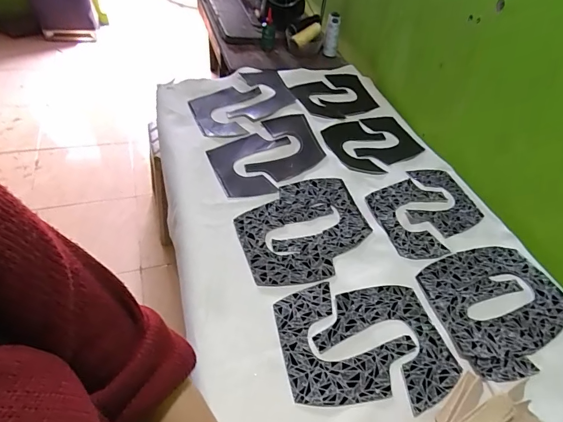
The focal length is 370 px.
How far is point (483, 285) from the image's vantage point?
60.9 cm

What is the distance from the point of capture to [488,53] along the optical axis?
3.229 ft

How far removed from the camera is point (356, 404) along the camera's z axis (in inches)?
19.06

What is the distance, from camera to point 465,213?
28.70 inches

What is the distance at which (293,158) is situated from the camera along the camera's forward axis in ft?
2.643

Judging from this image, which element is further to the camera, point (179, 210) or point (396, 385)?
point (179, 210)

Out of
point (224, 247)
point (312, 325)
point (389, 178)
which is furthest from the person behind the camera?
point (389, 178)

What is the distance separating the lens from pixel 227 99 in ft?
3.155

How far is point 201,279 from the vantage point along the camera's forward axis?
597 millimetres

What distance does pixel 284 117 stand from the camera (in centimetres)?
88.8

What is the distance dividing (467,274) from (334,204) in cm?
27.2

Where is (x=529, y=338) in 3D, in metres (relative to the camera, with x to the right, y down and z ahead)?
(0.393, 0.202, 0.553)

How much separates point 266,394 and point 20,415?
0.360 meters

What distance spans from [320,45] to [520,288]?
88.5 centimetres

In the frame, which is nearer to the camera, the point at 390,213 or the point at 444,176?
the point at 390,213

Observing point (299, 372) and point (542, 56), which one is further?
point (542, 56)

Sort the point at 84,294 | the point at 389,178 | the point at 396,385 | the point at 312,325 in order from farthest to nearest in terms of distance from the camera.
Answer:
1. the point at 389,178
2. the point at 312,325
3. the point at 396,385
4. the point at 84,294

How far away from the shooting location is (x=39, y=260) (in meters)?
0.233

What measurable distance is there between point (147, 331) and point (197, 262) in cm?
30.4

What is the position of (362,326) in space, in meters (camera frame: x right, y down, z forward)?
(0.122, 0.174, 0.551)

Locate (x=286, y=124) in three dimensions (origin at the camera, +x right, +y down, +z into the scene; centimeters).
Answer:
(1.2, -20.4, 87.7)

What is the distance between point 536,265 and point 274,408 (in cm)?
53.0

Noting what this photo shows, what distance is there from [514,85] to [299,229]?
3.181 feet
